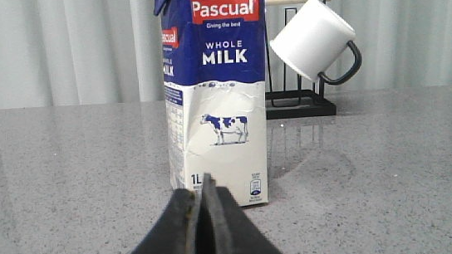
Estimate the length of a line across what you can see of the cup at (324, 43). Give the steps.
Actual size ≈ 9.1 cm
Edges: (298, 72), (345, 21)
Apparent size = √((345 - 298)² + (72 - 21)²) = 69 px
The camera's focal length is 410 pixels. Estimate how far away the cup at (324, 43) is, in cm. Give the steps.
Depth = focal length · actual size / apparent size = 410 · 9.1 / 69 = 54.1 cm
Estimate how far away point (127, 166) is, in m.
0.468
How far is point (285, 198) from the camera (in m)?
0.368
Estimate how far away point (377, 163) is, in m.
0.434
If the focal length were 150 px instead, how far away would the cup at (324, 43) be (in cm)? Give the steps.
Depth = focal length · actual size / apparent size = 150 · 9.1 / 69 = 19.8 cm
